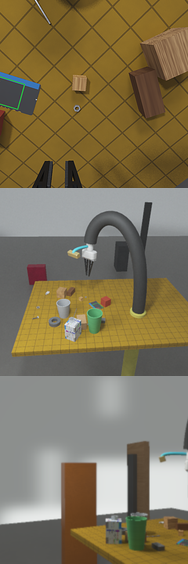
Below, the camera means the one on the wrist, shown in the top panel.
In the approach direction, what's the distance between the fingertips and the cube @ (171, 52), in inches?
4.9 in
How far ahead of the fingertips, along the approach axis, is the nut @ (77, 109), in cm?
16.5 cm
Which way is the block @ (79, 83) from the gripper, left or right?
Right
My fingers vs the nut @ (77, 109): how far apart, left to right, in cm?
Right by 2.1 cm
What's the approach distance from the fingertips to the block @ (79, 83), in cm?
15.0 cm
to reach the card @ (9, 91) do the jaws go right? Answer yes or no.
No
